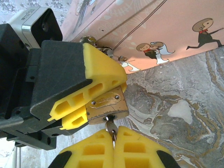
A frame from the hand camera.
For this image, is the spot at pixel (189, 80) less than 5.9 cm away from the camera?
No
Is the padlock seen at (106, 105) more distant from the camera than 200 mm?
No
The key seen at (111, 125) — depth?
Approx. 8.8 cm
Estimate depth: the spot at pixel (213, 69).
Approx. 10.9 cm
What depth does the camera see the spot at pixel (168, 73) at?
Approx. 14.0 cm
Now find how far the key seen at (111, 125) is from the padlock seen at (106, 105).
Approx. 1.4 cm
